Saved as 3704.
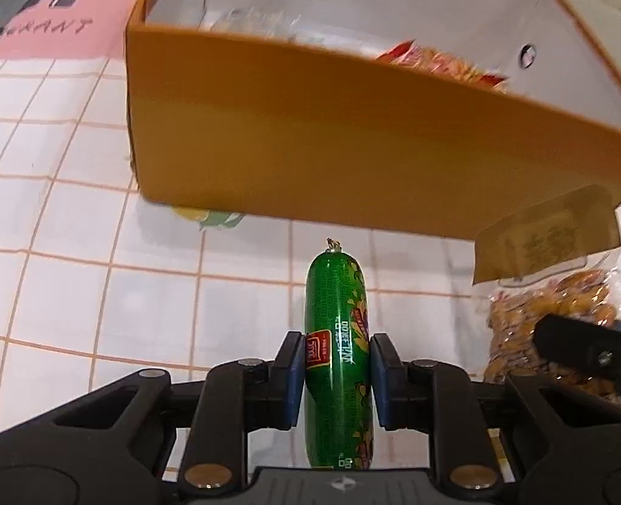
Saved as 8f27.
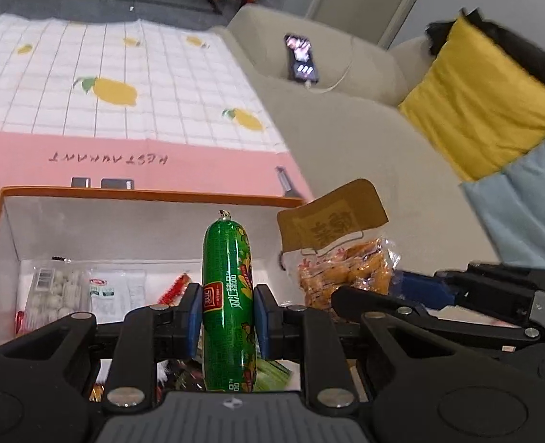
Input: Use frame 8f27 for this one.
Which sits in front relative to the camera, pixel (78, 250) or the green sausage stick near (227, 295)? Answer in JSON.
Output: {"answer": "green sausage stick near (227, 295)"}
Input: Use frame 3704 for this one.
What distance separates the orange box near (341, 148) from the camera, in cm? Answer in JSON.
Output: {"answer_cm": 21}
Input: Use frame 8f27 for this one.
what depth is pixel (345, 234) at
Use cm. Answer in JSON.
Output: {"answer_cm": 20}
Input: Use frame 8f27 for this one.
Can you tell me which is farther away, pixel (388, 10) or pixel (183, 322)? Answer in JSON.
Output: {"answer": "pixel (388, 10)"}
